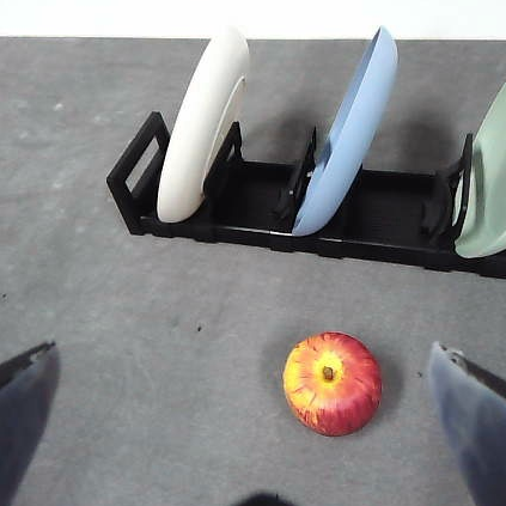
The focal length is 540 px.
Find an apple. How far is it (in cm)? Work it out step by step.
Position in the image: (331, 377)
Endpoints: (332, 331), (332, 436)
Size in pixels = 436 - 331 = 105 px
Actual size: about 7.3 cm
Distance = focal length * actual size / size in pixels = 540 * 7.3 / 105 = 37.5 cm
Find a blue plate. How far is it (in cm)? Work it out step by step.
Position in the image: (363, 105)
Endpoints: (308, 234), (392, 38)
Size in pixels = sqrt((392 - 308)^2 + (234 - 38)^2) = 213 px
Actual size: about 17.0 cm
Distance = focal length * actual size / size in pixels = 540 * 17.0 / 213 = 43.1 cm
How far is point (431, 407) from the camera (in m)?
0.419
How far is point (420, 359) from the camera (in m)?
0.446
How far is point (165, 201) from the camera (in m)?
0.479
